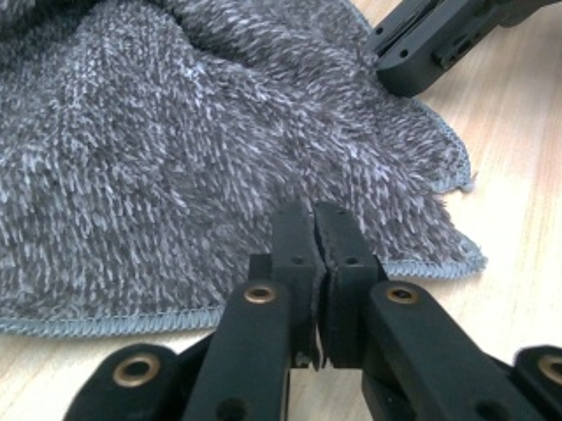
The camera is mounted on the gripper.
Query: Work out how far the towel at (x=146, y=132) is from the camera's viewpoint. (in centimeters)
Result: 10.7 cm
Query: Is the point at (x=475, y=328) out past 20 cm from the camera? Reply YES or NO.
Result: NO
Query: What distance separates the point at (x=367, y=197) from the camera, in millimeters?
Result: 102 mm
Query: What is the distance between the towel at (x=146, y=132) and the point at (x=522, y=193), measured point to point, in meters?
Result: 0.128 m
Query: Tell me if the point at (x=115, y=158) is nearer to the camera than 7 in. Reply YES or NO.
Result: YES
